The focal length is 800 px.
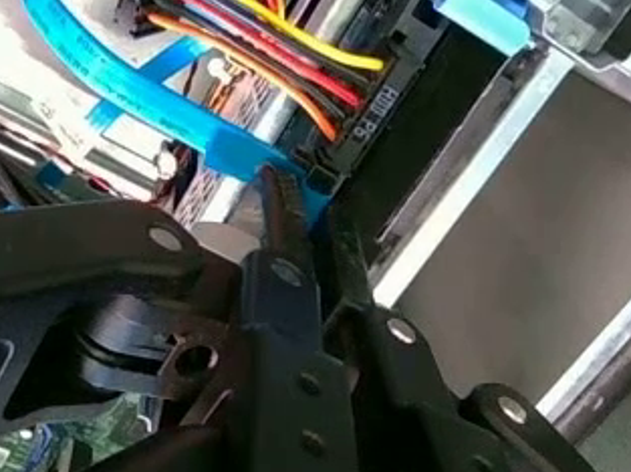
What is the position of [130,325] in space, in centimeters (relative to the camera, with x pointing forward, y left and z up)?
(11.0, 2.6, -1.3)

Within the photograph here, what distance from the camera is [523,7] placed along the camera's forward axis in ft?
0.476

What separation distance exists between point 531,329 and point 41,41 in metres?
0.197

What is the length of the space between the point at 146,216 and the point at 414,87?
0.062 metres

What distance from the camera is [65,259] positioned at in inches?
3.85

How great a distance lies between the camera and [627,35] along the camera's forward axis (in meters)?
0.150

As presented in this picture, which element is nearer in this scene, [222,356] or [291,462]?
[291,462]

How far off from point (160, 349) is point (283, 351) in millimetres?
23

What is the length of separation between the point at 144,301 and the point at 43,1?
0.086 m

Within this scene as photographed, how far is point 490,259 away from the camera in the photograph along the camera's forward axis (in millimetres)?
262

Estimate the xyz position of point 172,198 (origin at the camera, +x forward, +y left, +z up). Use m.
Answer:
(0.235, 0.043, 0.011)

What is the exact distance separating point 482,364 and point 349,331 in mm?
121

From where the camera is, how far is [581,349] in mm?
168

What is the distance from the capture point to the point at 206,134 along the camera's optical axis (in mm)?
163

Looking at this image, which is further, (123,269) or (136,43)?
(136,43)

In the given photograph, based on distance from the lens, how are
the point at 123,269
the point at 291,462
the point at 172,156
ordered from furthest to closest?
the point at 172,156 → the point at 123,269 → the point at 291,462

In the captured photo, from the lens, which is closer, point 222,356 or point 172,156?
point 222,356

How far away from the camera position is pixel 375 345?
122mm

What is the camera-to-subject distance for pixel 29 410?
0.104 m

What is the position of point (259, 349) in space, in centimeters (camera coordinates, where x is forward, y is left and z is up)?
(9.8, 0.7, -1.4)

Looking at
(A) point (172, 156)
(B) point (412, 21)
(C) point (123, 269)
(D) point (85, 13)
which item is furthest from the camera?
(D) point (85, 13)

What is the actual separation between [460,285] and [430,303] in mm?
17

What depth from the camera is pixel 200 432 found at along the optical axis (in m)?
0.091
